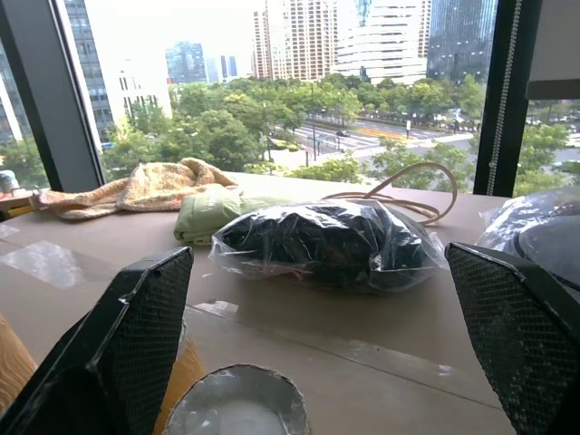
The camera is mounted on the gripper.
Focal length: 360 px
[request] How far away from the viewer does the spot at pixel (54, 198) sit (millimeters)? Format: JSON
[reply] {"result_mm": 591}
[request] How far from the camera would you say the spot at pixel (495, 130) is (millimeters)? Format: JSON
[reply] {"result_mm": 602}
[request] What is the true 3D distance from the spot at pixel (495, 130) to the spot at pixel (145, 308) (millimeters)? Format: JSON
[reply] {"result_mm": 674}
[request] In this picture, how far from the camera is the spot at pixel (245, 275) (millimeters)? Format: JSON
[reply] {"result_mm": 329}
[request] Could you work out the distance between the spot at pixel (54, 198) and the spot at pixel (247, 238) (millimeters)? Format: JSON
[reply] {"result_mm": 442}
[request] What's the range from the camera to the spot at pixel (224, 258) (millimeters)? Format: JSON
[reply] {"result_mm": 323}
[request] The spot at pixel (145, 308) and the spot at pixel (438, 266): which of them is farther from the lens? Format: JSON
[reply] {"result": "spot at pixel (438, 266)"}
